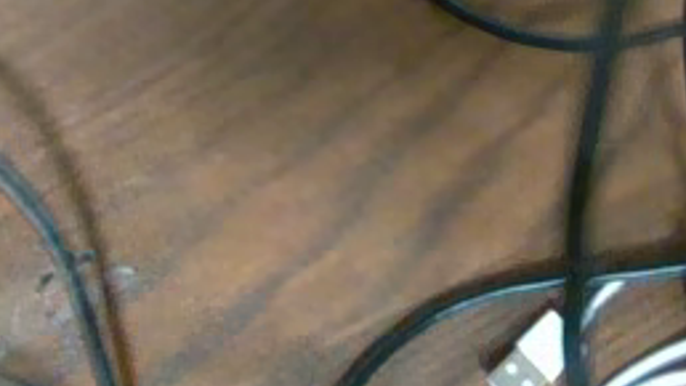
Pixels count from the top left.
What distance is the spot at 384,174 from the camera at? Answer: 24.4 cm
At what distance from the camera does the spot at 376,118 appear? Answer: 24.6 cm
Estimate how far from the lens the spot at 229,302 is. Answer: 24.1 cm
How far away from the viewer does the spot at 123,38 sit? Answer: 25.5 cm
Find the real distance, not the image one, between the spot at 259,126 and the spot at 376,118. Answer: 3.3 cm
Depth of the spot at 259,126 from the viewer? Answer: 24.9 cm
